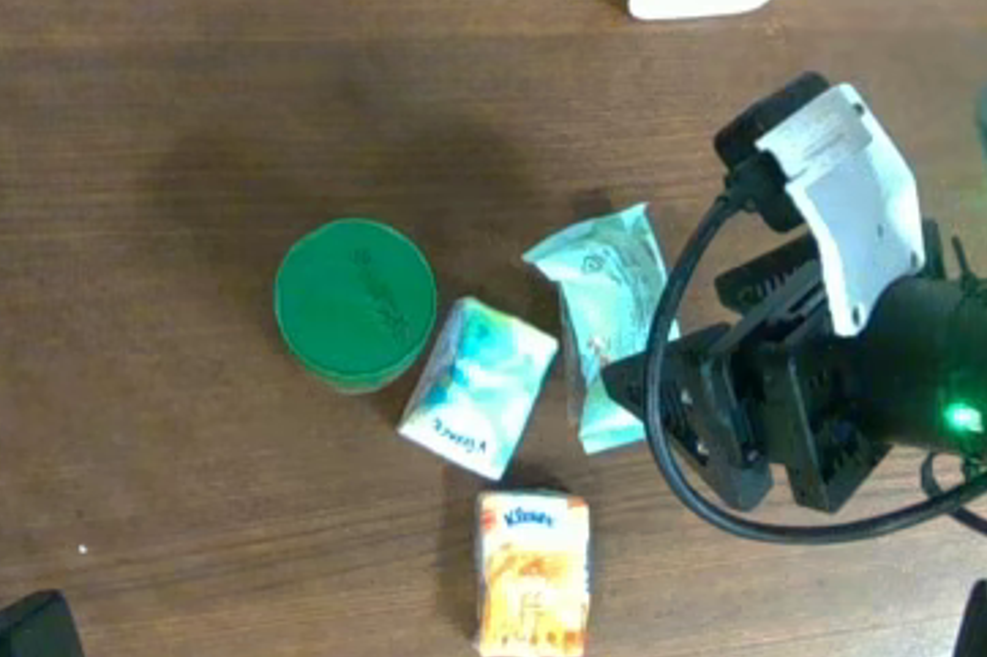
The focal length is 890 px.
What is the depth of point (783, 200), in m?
0.282
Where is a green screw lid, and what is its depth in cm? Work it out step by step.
Position in the image: (355, 295)
Edge pixels: (298, 358), (414, 242)
Size in the image = sqrt((414 - 298)^2 + (358 - 242)^2) = 164 px
Real size ≈ 6.7 cm
Distance = focal length * real size / size in the image = 890 * 6.7 / 164 = 36.4 cm
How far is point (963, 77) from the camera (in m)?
0.539
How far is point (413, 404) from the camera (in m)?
0.427
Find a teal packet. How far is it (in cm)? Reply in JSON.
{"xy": [598, 257], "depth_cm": 42.1}
